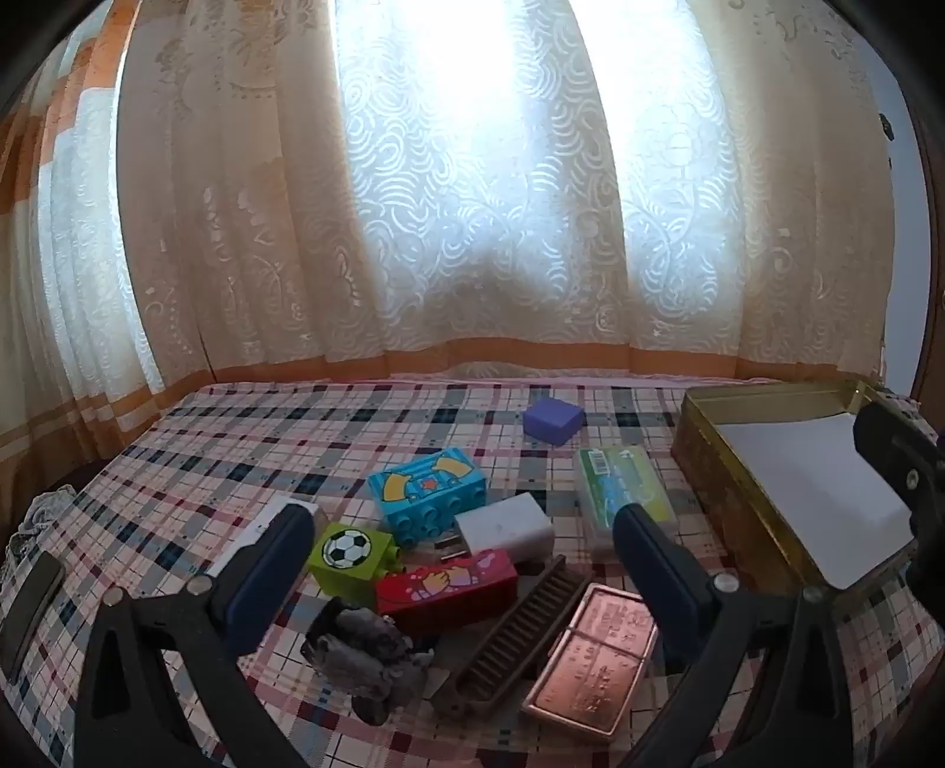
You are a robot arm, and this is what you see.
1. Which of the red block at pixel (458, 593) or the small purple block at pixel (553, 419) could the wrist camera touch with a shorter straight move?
the red block
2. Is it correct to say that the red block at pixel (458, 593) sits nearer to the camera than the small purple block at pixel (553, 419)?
yes
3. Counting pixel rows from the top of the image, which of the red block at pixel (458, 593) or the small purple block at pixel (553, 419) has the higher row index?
the red block
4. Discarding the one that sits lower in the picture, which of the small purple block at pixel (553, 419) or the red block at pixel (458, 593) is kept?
the small purple block
